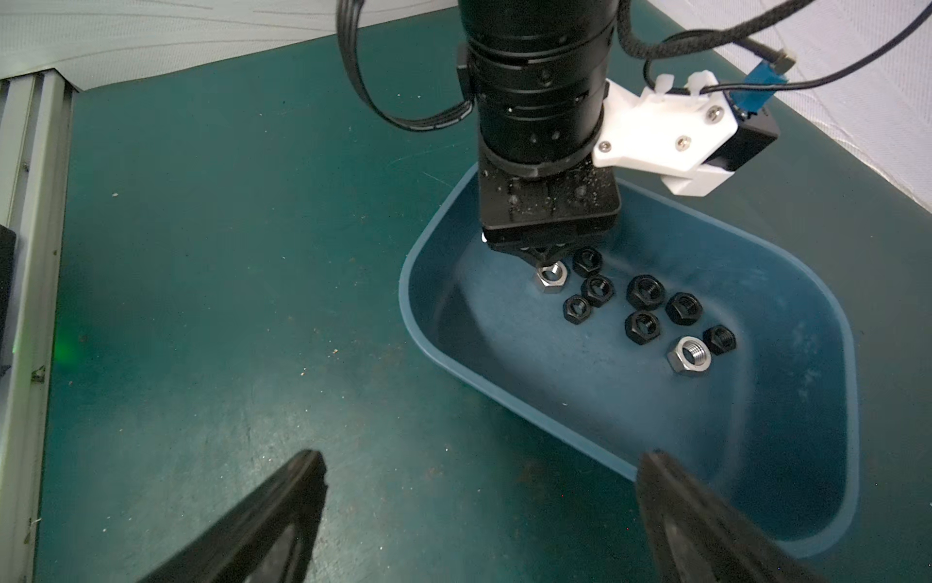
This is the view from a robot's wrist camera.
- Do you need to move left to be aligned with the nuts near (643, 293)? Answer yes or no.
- no
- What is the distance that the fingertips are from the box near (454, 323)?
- ~15.3 centimeters
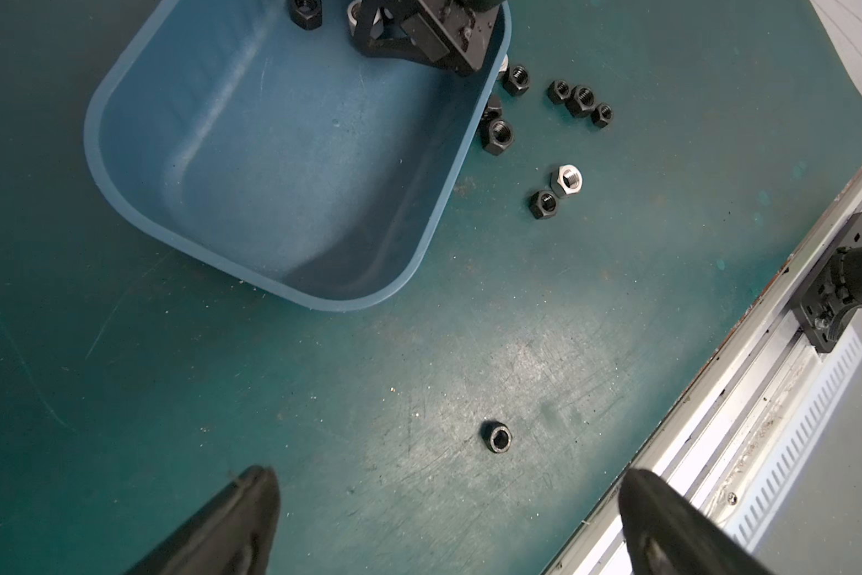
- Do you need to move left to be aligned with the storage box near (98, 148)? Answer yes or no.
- yes
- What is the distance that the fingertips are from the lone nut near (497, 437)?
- ~19.0 centimeters
